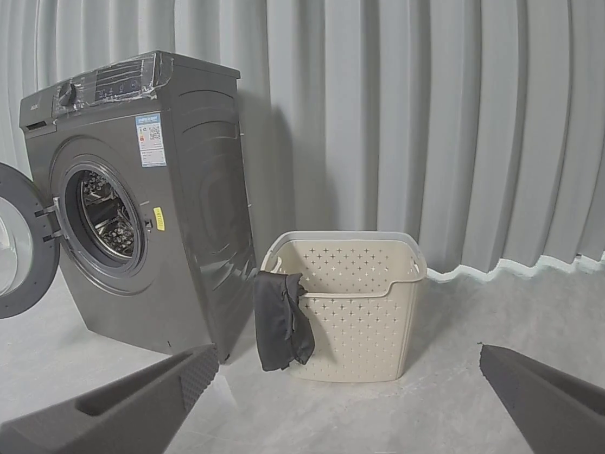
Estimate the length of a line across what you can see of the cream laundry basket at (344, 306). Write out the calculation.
Real size ≈ 42.6 cm
Edges: (344, 231), (344, 382)
Size in the image = 382 - 231 = 151 px
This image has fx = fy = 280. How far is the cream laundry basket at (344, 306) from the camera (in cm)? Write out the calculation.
Depth = focal length · real size / size in the image = 280 · 42.6 / 151 = 79.0 cm
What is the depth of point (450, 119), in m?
1.001
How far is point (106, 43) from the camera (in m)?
0.934
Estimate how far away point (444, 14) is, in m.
0.876
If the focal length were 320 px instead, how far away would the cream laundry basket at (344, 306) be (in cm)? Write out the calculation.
Depth = focal length · real size / size in the image = 320 · 42.6 / 151 = 90.3 cm
